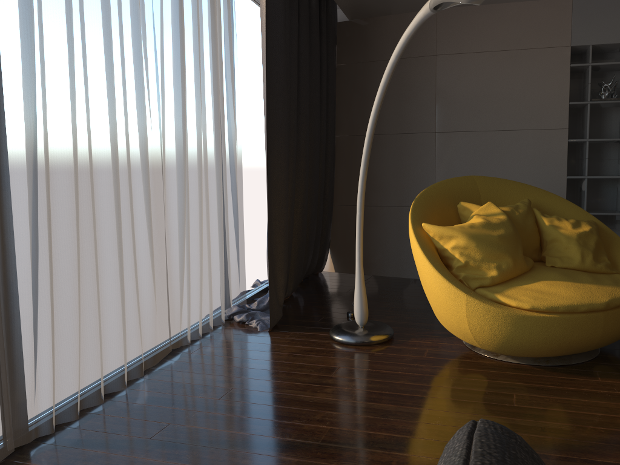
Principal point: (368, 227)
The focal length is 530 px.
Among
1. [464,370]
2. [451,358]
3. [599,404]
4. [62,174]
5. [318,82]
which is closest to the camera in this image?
[62,174]

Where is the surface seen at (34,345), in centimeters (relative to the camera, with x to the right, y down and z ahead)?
(-124, 44, 198)

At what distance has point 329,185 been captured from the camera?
509 cm

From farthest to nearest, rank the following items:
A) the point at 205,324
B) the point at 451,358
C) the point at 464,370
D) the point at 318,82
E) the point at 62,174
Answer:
1. the point at 318,82
2. the point at 205,324
3. the point at 451,358
4. the point at 464,370
5. the point at 62,174

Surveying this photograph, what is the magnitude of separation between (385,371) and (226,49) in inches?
94.0

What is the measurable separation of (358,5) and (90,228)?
10.8 ft

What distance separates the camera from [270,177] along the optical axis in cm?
357

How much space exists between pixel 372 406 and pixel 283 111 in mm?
2116

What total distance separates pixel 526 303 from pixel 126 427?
1.89 m

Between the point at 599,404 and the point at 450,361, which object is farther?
the point at 450,361

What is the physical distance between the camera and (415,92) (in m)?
4.98

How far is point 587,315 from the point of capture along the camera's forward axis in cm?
268

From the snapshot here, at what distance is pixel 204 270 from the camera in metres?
3.40

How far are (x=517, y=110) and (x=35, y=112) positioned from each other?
3826 mm

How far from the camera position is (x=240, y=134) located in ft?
12.8

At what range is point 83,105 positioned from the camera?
2263mm

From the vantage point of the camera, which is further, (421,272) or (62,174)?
(421,272)

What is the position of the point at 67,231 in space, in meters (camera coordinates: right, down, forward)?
(-1.23, 0.02, 2.17)

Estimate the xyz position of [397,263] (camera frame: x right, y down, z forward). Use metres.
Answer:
(0.28, 0.36, 5.22)

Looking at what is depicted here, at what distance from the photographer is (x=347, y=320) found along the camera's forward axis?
3.72 metres

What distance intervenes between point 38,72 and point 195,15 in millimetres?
1348

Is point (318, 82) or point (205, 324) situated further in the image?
point (318, 82)

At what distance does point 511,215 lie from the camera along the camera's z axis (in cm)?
331
